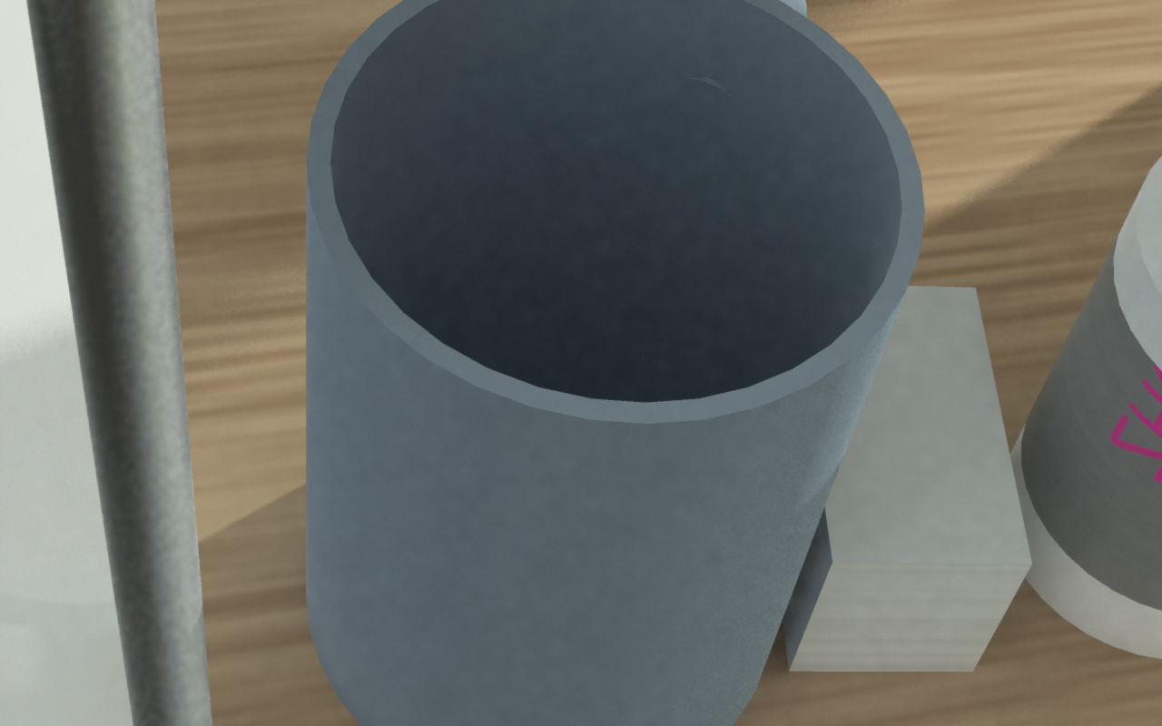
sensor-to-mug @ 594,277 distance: 34.4cm
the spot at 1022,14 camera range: 45.1cm
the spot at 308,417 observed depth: 30.2cm
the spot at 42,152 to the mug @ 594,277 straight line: 45.5cm
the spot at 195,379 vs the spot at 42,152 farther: the spot at 42,152
